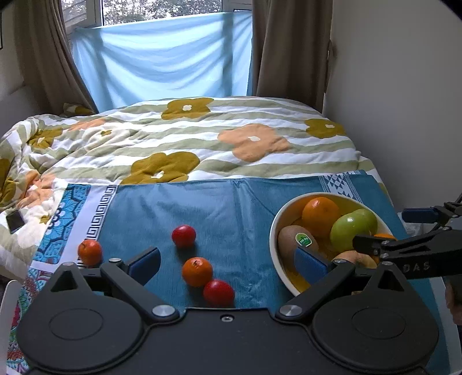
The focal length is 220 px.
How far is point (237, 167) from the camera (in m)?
0.753
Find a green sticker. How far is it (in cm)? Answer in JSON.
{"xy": [302, 238], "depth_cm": 24.6}
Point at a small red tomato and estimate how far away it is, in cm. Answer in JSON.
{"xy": [219, 293], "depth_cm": 22.4}
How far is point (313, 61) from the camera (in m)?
1.151
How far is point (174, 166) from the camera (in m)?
0.734
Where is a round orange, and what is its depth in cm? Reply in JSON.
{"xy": [196, 271], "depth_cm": 23.6}
